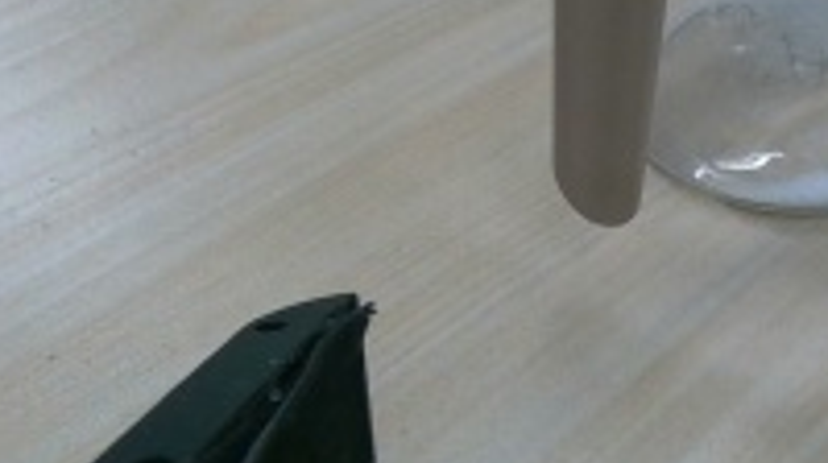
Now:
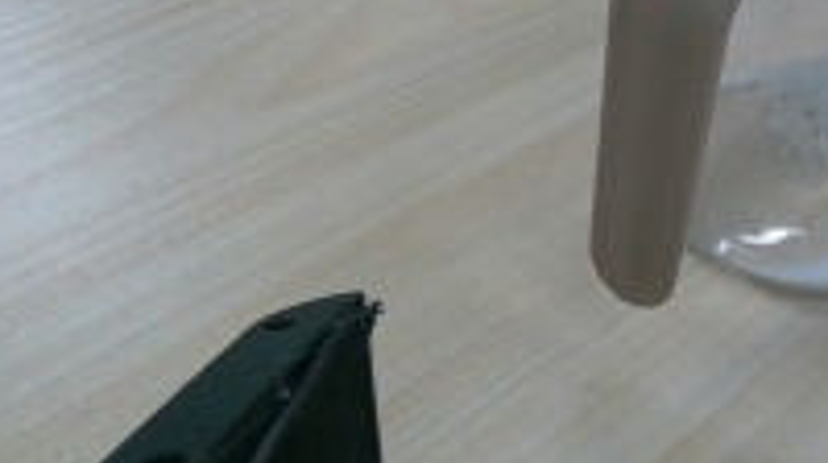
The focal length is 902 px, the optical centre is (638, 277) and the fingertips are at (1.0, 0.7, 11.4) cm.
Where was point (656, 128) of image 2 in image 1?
[609, 33]
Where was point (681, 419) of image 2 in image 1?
[654, 341]
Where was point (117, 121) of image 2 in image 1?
[76, 69]
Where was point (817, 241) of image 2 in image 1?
[791, 161]
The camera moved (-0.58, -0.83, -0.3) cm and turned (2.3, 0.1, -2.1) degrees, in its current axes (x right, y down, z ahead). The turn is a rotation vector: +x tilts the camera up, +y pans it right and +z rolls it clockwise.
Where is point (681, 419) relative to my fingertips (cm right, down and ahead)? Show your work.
Same point in image 1: (654, 341)
Lens distortion: small
Corrected for the turn = (654, 341) rotated by (-2.3, -0.1, 2.1) degrees = (649, 378)
Parallax in y = 378 - 419 = -41 px
Pixels from centre = 378 - 277 = 101 px
Depth = (focal length · move down - pixels from centre · move ahead) / parallax = (902 · (-0.83) - 101 · (-0.3)) / (-41) = (-748.66 - (-30.3)) / (-41) = -718.36 / (-41) = 17.5 cm
Right of the camera = (x - centre x) · depth / focal length = (681 - 638) · 17.5 / 902 = 0.8 cm
Down from the camera = (y - centre y) · depth / focal length = (419 - 277) · 17.5 / 902 = 2.8 cm
Offset = (right, down, depth) - fingertips = (0.8, 2.8, 17.5) - (1.0, 0.7, 11.4) = (-0.2, 2.1, 6.1) cm
Would the fingertips close on that exact spot? no
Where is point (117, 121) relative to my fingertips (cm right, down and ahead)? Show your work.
Same point in image 1: (76, 69)
Lens distortion: small
Corrected for the turn = (76, 69) rotated by (-2.3, -0.1, 2.1) degrees = (86, 86)
Parallax in y = 86 - 121 = -35 px
Pixels from centre = 86 - 277 = -191 px
Depth = (focal length · move down - pixels from centre · move ahead) / parallax = (902 · (-0.83) - (-191) · (-0.3)) / (-35) = (-748.66 - 57.3) / (-35) = -805.96 / (-35) = 23.0 cm
Right of the camera = (x - centre x) · depth / focal length = (117 - 638) · 23.0 / 902 = -13.3 cm
Down from the camera = (y - centre y) · depth / focal length = (121 - 277) · 23.0 / 902 = -4.0 cm
Offset = (right, down, depth) - fingertips = (-13.3, -4.0, 23.0) - (1.0, 0.7, 11.4) = (-14.3, -4.7, 11.6) cm
Would the fingertips close on that exact spot? no
